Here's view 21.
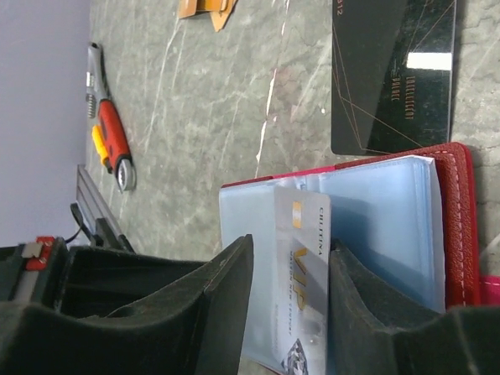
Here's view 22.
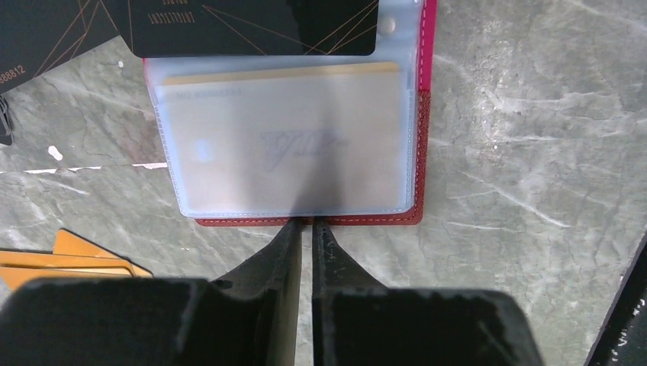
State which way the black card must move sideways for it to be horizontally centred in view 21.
Left.
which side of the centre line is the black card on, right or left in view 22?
Left.
